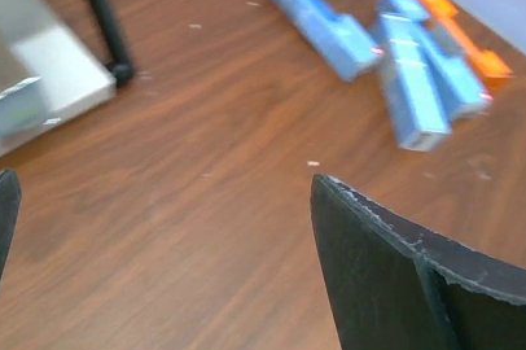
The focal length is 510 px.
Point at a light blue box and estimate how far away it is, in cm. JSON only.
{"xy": [336, 34], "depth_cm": 54.0}
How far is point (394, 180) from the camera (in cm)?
48.1
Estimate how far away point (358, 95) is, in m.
0.538
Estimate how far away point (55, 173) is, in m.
0.417
